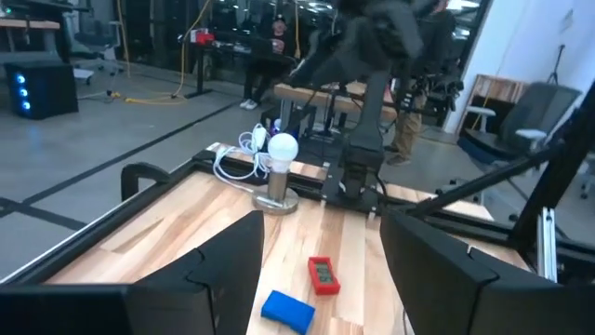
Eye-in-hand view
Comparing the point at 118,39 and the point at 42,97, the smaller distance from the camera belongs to the point at 42,97.
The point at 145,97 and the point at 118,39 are 117 cm apart.
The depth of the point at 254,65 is 447 cm.
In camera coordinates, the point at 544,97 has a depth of 245 cm.
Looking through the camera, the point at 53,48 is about 329 cm away.
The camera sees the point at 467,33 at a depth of 372 cm.
